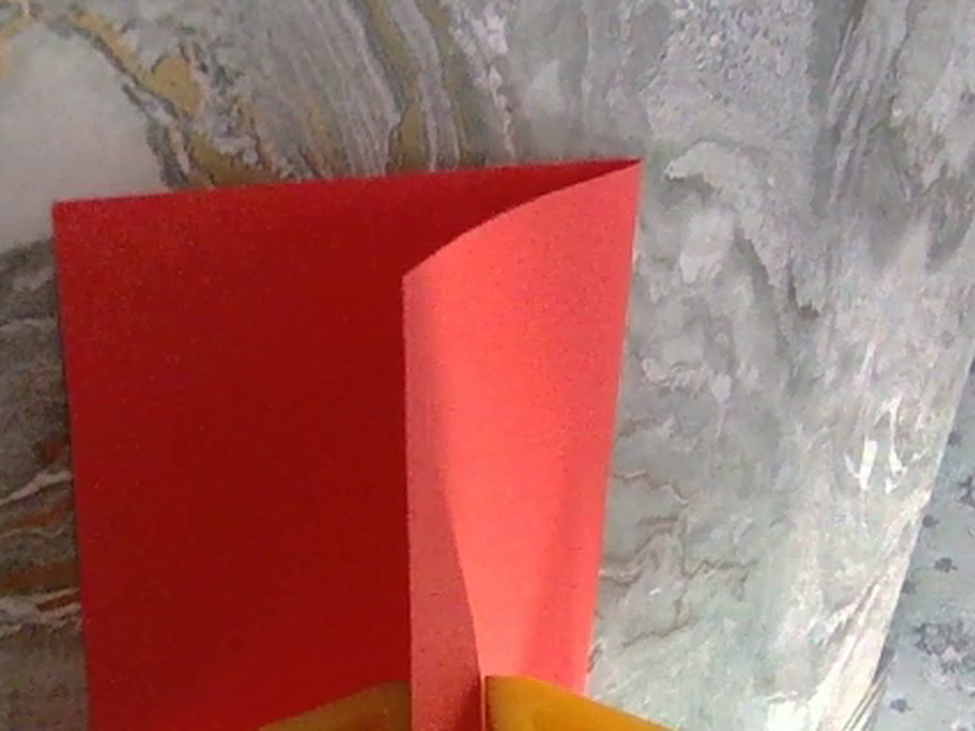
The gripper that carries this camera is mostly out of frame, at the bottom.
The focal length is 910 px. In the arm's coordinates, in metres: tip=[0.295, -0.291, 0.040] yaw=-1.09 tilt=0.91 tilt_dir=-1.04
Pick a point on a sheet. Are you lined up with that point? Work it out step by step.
Sheet: at (235, 479)
Going straight down, the gripper lands at: (371, 679)
Offset right in the picture ~ -0.009 m
Offset up in the picture ~ 0.027 m
Picture right, in the arm's axes = (cos(yaw), sin(yaw)) = (cos(-1.09), sin(-1.09)) = (0.462, -0.887)
Picture up, in the arm's axes = (-sin(yaw), cos(yaw)) = (0.887, 0.462)
Move = offset right * picture right + offset up * picture up = -0.009 * (0.462, -0.887) + 0.027 * (0.887, 0.462) = (0.020, 0.020) m
New position = tip + move = (0.295, -0.291) + (0.020, 0.020) = (0.315, -0.271) m
Distance to move = sqrt(0.020**2 + 0.020**2) = 0.028 m
Lined up (within 0.02 m)? 0.028 >= 0.02, so no
